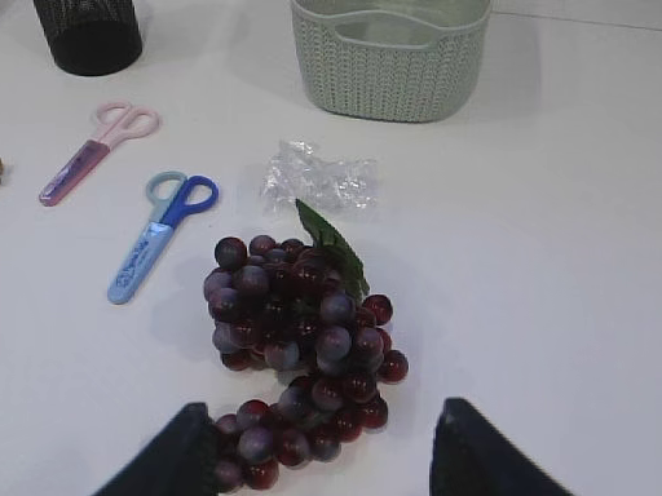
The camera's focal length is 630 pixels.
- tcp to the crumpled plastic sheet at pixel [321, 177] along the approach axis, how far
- The along-axis distance from the fingertips to the crumpled plastic sheet at pixel [321, 177] works out to 380 mm.
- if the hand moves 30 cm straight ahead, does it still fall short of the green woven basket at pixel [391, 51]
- Yes
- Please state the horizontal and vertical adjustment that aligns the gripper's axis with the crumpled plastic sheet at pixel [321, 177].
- The in-plane displacement from the gripper axis to the crumpled plastic sheet at pixel [321, 177] amounts to 7 mm right and 54 mm down.
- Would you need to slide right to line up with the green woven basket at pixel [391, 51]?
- Yes
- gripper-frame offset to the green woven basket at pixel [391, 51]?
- The hand-frame displacement from the fingertips to the green woven basket at pixel [391, 51] is 58 mm right, 37 mm up and 389 mm forward.
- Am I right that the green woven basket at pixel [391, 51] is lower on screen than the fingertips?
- No.
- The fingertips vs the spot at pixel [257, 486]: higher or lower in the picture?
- The fingertips are higher in the picture.
